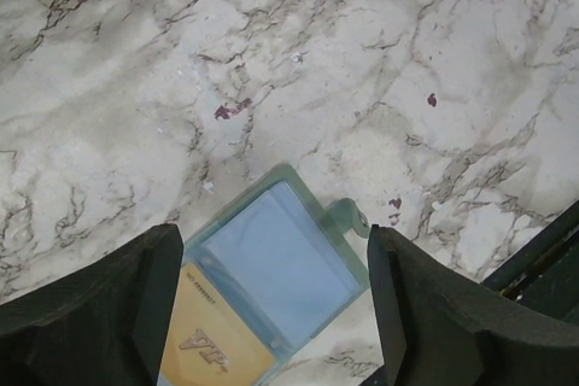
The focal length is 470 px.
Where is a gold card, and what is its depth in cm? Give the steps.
Position in the image: (214, 358)
Edge pixels: (164, 375), (236, 314)
Size in pixels = sqrt((236 - 164)**2 + (375 - 314)**2) = 94 px
Physical size ~ 5.4 cm
Distance from the camera = focal length * physical size / size in pixels = 470 * 5.4 / 94 = 27.0 cm
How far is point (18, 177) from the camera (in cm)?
26.2
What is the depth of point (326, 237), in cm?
31.4
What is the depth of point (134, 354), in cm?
10.6
